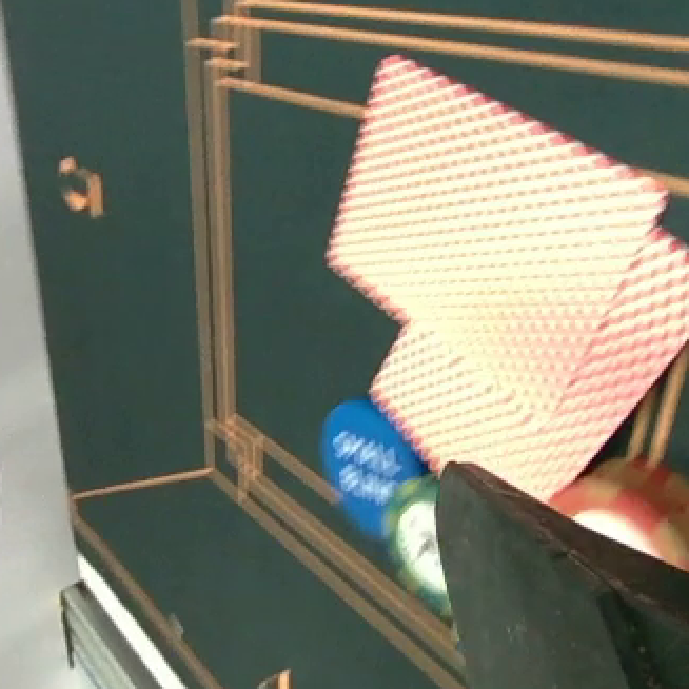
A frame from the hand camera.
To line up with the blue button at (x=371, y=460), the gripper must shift right.
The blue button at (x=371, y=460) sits 27.3 centimeters from the camera.
